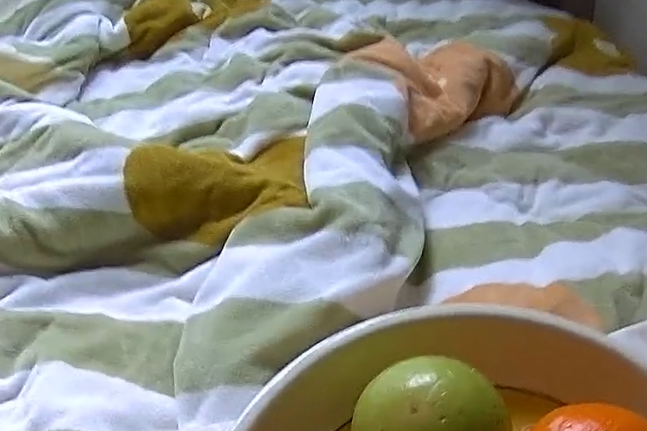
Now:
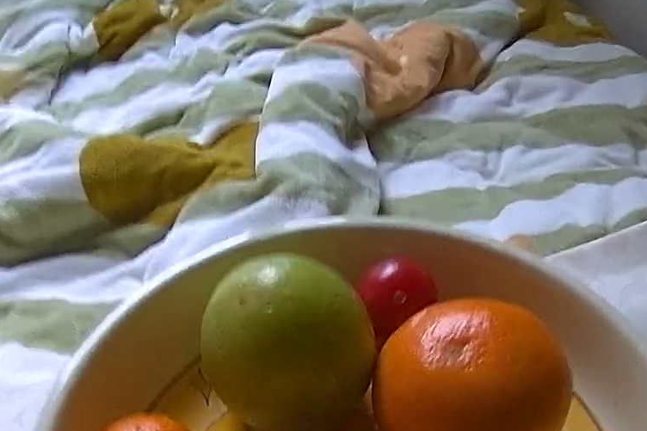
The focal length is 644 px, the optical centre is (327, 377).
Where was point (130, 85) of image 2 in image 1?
[163, 87]
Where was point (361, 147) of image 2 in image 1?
[405, 174]
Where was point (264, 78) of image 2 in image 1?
[305, 93]
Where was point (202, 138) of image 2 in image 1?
[243, 152]
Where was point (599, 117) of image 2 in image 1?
[629, 155]
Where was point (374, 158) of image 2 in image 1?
[417, 186]
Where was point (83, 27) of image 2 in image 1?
[114, 21]
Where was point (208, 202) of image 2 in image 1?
[261, 227]
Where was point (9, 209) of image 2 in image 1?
[47, 216]
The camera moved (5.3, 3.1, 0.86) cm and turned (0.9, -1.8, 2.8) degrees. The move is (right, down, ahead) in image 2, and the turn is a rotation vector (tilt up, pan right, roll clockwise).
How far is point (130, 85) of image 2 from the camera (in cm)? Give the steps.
Match in image 1: (163, 87)
Lens distortion: too large to triangulate
Depth ≈ 72.3 cm
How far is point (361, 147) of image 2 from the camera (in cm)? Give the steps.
Match in image 1: (405, 174)
Lens distortion: too large to triangulate
Depth ≈ 59.8 cm
